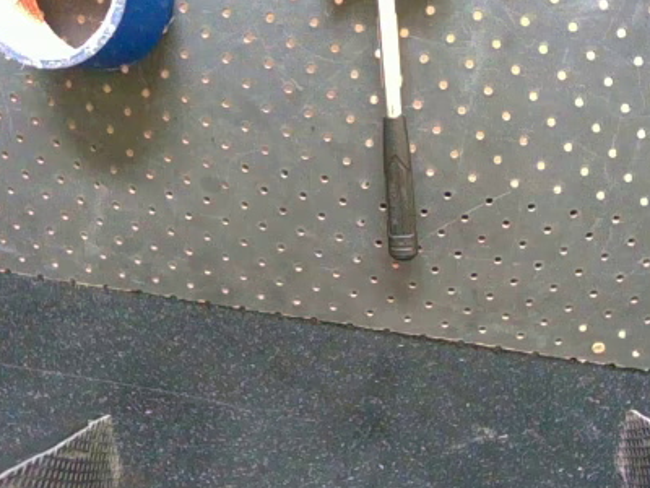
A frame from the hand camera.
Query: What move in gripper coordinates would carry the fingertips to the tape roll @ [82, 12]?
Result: 17.2 centimeters to the left, 5.4 centimeters up and 26.3 centimeters forward
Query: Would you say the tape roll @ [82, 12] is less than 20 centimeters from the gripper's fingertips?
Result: no
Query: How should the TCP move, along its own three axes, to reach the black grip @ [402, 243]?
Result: 1.6 centimeters to the right, 7.2 centimeters down and 21.8 centimeters forward
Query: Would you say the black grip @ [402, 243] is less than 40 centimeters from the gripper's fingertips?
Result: yes
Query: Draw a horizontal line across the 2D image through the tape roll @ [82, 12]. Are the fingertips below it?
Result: yes
